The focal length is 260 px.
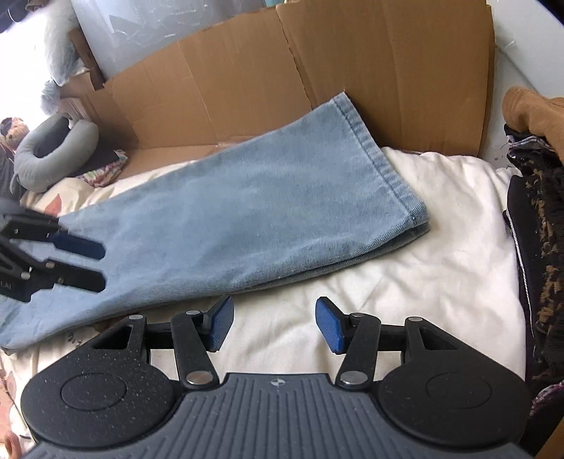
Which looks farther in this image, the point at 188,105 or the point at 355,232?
the point at 188,105

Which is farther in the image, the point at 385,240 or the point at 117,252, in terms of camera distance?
the point at 117,252

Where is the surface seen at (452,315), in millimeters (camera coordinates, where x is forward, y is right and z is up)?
(162, 130, -57)

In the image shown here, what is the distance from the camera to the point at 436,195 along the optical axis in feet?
0.740

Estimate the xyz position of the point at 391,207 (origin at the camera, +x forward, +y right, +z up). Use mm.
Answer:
(215, 98, 28)

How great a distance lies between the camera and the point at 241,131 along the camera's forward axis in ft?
1.394

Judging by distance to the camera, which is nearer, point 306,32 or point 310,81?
point 306,32

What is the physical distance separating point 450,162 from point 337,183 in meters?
0.139

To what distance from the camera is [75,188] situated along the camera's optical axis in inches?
17.92

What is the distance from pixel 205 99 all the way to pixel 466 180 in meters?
0.417

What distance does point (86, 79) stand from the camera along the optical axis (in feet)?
1.443

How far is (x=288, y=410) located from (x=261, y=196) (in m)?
0.270

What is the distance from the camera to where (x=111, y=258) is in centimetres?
30.7

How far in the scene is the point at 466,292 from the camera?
16.8cm

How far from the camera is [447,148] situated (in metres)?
0.277

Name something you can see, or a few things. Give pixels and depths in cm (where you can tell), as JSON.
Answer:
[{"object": "hemmed cuff", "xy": [381, 159], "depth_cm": 25.4}, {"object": "flattened cardboard box", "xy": [352, 71], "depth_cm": 25.1}, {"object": "grey neck pillow", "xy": [53, 155]}]

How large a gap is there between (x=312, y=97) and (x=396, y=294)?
0.263 m

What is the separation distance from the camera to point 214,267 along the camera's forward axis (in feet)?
0.830
